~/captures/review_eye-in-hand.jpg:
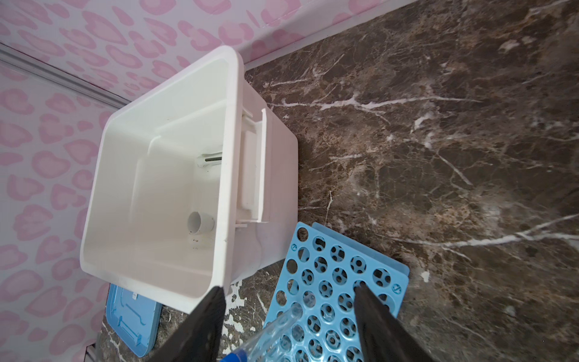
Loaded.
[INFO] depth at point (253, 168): 19.3cm
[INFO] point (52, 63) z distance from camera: 54.0cm
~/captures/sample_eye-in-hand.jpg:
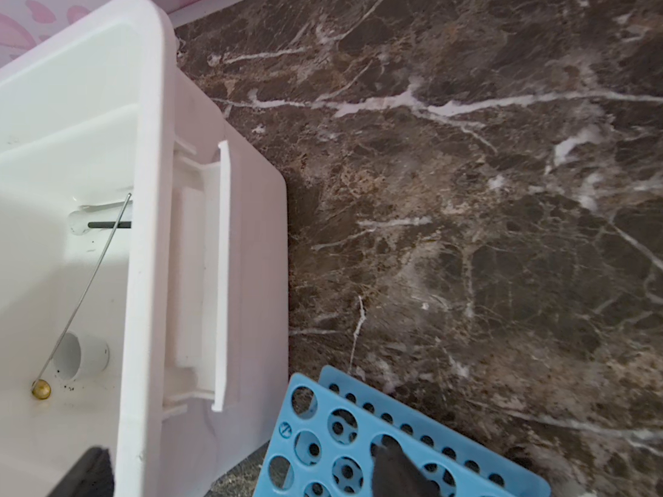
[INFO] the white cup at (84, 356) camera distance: 32.5cm
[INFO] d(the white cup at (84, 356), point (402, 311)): 26.9cm
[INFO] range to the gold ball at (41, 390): 35.9cm
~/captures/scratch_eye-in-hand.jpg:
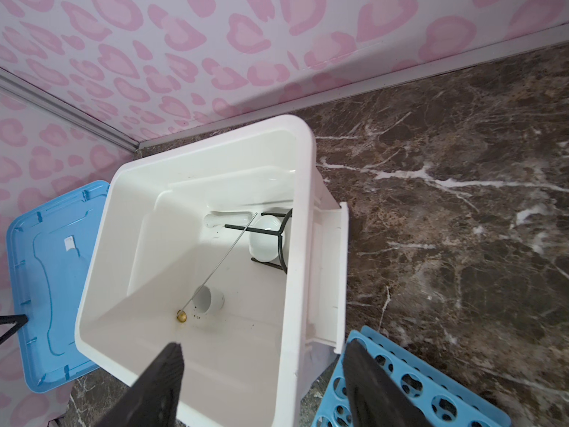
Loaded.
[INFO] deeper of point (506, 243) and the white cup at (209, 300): The white cup at (209, 300)
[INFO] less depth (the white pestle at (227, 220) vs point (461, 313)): Point (461, 313)
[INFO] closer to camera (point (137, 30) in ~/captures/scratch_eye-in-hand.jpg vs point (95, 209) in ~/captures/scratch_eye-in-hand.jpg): Point (137, 30) in ~/captures/scratch_eye-in-hand.jpg
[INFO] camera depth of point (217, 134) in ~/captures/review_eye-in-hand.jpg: 36.6cm
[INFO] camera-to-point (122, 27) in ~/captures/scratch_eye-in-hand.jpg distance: 36.2cm
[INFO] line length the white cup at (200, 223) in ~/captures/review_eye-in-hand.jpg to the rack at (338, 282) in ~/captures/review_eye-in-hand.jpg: 27.8cm
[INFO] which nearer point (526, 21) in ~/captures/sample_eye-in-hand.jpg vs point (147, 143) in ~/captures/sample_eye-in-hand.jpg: Point (147, 143) in ~/captures/sample_eye-in-hand.jpg
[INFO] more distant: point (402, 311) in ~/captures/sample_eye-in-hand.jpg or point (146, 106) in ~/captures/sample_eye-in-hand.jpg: Point (402, 311) in ~/captures/sample_eye-in-hand.jpg
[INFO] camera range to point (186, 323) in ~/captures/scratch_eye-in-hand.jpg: 41.7cm
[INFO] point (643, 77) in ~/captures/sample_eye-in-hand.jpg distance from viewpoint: 25.6cm
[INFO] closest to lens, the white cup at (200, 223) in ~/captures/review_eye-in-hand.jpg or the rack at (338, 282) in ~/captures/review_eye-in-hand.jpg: The rack
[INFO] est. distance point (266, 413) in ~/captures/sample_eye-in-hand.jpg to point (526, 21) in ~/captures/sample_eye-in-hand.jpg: 27.6cm
